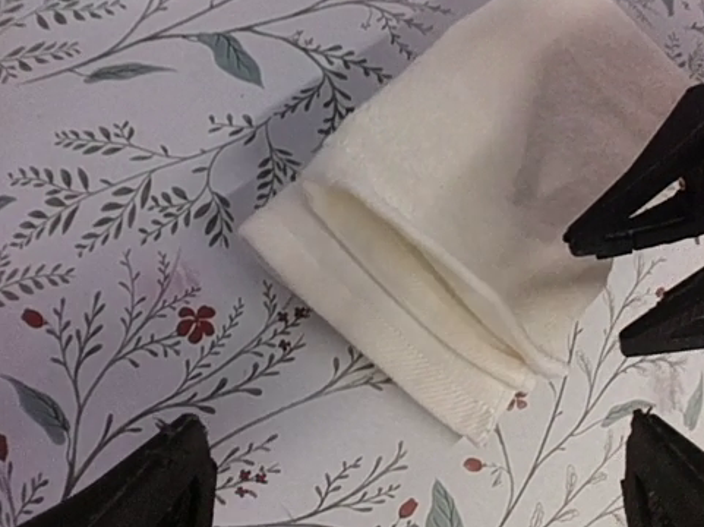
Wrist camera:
Q: Give me the in-plane correction for aiming the gripper at the towel at (416,233).
A: left: 0.001 m, up: 0.007 m
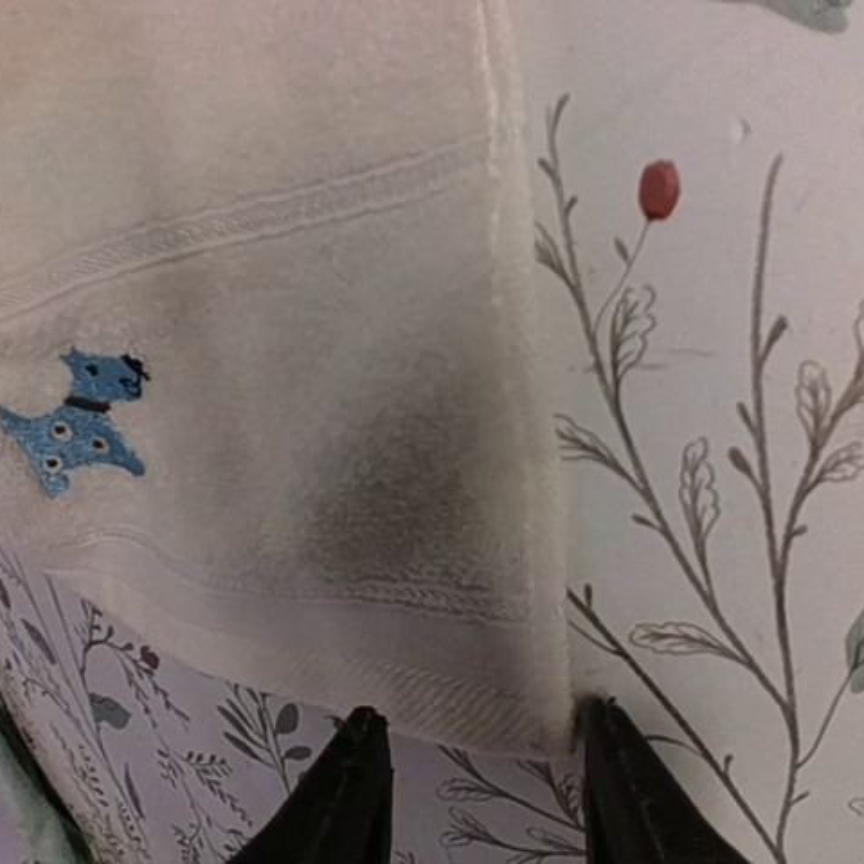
Q: Give me the in-plane correction for aiming the gripper at the green towel at (53,841).
A: left: 0.247 m, down: 0.228 m
